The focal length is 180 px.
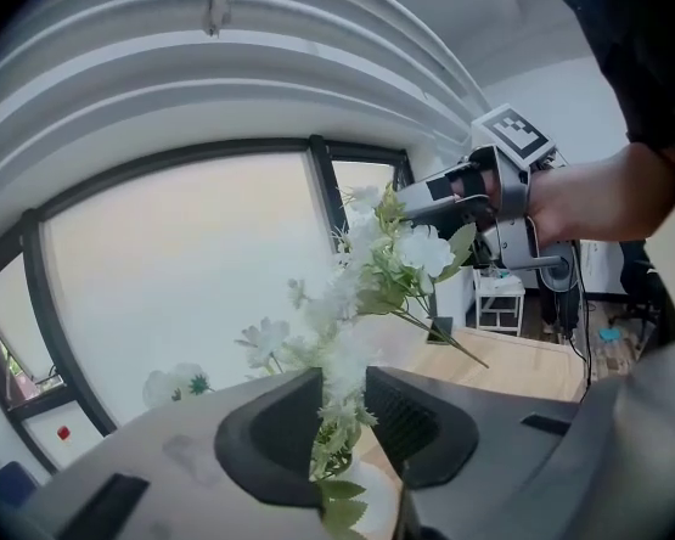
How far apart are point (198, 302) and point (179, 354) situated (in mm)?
279

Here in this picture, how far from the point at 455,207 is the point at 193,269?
3.176 feet

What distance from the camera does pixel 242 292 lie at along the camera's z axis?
85.0cm

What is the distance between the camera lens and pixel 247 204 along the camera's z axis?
2.848ft

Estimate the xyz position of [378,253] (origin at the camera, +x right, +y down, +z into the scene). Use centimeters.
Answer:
(3.6, -1.4, 15.6)

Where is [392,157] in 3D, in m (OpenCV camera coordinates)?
(0.452, -0.945, 1.373)

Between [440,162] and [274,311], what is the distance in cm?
173.0

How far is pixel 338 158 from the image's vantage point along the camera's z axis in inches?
44.64

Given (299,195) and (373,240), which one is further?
(299,195)

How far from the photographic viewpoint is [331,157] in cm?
108.9

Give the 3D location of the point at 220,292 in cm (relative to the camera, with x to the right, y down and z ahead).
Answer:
(-56.1, 10.4, 79.3)

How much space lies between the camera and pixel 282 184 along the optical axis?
0.974 metres

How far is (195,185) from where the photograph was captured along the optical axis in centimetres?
72.1

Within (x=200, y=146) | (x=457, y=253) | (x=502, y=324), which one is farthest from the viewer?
(x=502, y=324)

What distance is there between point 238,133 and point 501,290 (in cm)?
204.0

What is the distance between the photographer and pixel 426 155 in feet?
4.360

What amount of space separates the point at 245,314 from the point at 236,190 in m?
0.633

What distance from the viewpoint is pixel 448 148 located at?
1464 millimetres

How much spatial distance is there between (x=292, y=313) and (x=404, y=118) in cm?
150.0

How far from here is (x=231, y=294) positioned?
32.30 inches

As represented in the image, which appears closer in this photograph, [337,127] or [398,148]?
[337,127]

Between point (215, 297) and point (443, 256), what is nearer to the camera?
point (443, 256)

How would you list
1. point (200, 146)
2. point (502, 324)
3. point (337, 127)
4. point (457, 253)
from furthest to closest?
point (502, 324) > point (337, 127) > point (200, 146) > point (457, 253)
